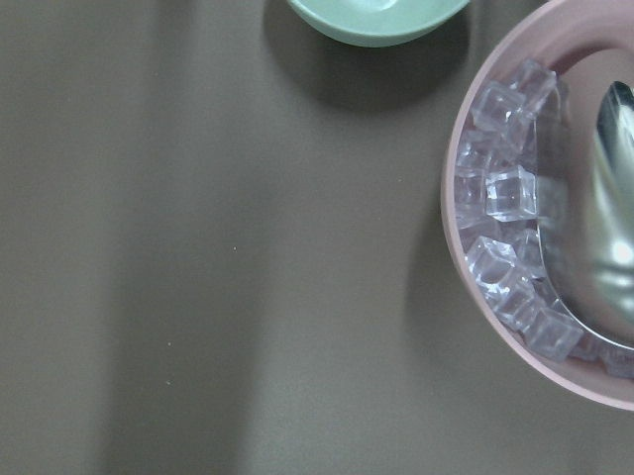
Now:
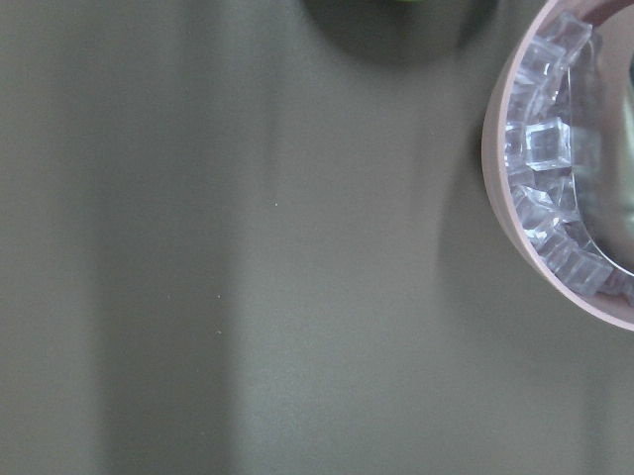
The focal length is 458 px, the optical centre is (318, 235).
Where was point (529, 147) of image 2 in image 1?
[492, 197]
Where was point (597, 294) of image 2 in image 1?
[571, 359]
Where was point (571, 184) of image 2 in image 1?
[536, 237]
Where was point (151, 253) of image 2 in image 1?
[101, 295]
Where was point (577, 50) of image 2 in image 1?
[542, 98]
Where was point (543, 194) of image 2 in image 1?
[507, 247]
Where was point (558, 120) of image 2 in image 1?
[519, 168]
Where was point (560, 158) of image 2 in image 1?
[522, 208]
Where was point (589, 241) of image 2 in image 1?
[557, 300]
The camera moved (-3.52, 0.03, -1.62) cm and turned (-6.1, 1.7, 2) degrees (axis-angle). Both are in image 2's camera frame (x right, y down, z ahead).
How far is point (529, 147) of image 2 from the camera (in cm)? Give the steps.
Match in image 1: (492, 197)
Lens distortion: small
With the camera's turn undone = (492, 197) rotated by (6.1, -1.7, -2) degrees = (477, 142)
Parallax in x = 477 − 529 = -52 px
Pixels from centre = 477 − 318 = 159 px
Depth = (focal length × move right − pixels from centre × move ahead) / parallax = (458 × (-3.52) − 159 × (-1.62)) / (-52) = (-1612.16 − (-257.58)) / (-52) = -1354.58 / (-52) = 26.0 cm
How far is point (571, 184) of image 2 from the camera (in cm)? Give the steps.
Match in image 1: (536, 237)
Lens distortion: small
With the camera's turn undone = (536, 237) rotated by (6.1, -1.7, -2) degrees = (520, 181)
Parallax in x = 520 − 571 = -51 px
Pixels from centre = 520 − 318 = 202 px
Depth = (focal length × move right − pixels from centre × move ahead) / parallax = (458 × (-3.52) − 202 × (-1.62)) / (-51) = (-1612.16 − (-327.24)) / (-51) = -1284.92 / (-51) = 25.2 cm
